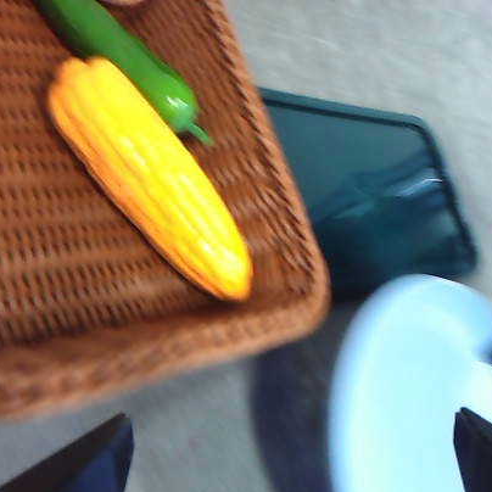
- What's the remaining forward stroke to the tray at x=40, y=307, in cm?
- I'd say 13.7 cm.
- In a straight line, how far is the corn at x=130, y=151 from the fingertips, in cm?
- My estimate: 19.6 cm.
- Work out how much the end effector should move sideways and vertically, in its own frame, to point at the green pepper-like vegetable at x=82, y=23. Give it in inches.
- Move 4.6 in left and 4.0 in up.
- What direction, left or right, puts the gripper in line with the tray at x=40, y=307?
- left
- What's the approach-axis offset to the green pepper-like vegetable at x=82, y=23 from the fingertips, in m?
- 0.232 m.
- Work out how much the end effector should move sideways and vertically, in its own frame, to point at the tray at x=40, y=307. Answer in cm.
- It's 12.1 cm left and 2.7 cm down.
